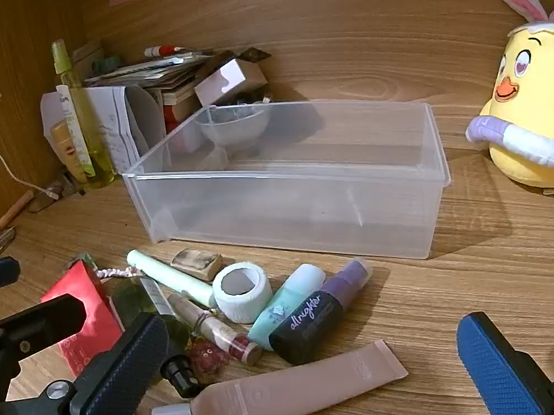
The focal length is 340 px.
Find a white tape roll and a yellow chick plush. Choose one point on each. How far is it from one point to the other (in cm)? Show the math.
White tape roll: at (241, 288), depth ≈ 24.1 cm
Yellow chick plush: at (547, 108), depth ≈ 24.3 cm
Difference in the image plane ≈ 30.3 cm
Depth difference = 24.3 − 24.1 = 0.2 cm
Distance = √(difference in the image plane² + depth difference²) = √(30.3² + 0.2²) = 30.3 cm
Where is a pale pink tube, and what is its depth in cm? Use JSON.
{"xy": [241, 406], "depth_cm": 16.7}
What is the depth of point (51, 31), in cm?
39.8
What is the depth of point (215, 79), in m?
0.406
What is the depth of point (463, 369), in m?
0.181
